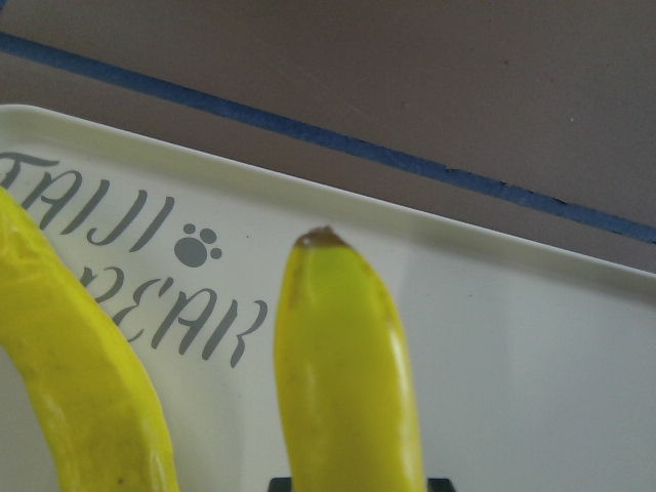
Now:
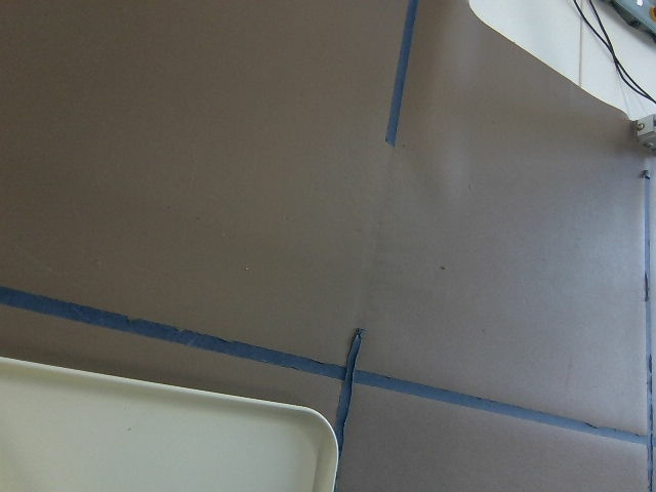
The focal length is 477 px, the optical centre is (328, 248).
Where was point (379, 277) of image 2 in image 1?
out of view
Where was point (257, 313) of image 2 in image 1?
[596, 172]
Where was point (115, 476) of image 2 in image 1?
[461, 353]
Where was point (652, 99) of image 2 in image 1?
out of view
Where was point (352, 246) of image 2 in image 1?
out of view
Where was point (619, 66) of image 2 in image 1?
out of view
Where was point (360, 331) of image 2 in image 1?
out of view
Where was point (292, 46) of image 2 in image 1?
out of view
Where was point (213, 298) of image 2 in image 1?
[539, 152]
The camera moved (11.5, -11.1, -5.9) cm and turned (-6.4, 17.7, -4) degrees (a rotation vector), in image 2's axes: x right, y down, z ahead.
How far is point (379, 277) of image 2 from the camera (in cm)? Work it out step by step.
Match in image 1: out of view, so can't triangulate
Estimated depth ~ 40.1 cm
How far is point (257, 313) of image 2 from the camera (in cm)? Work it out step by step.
Match in image 1: (596, 172)
Lens distortion: small
Corrected for the turn = (596, 172) rotated by (6.4, -17.7, 4) degrees = (435, 140)
Parallax in x = 435 - 257 = 178 px
Pixels from centre = 435 - 328 = 107 px
Depth = (focal length * move right - pixels from centre * move ahead) / parallax = (477 * 11.5 - 107 * (-5.9)) / 178 = (5485.5 - (-631.3)) / 178 = 6116.8 / 178 = 34.4 cm
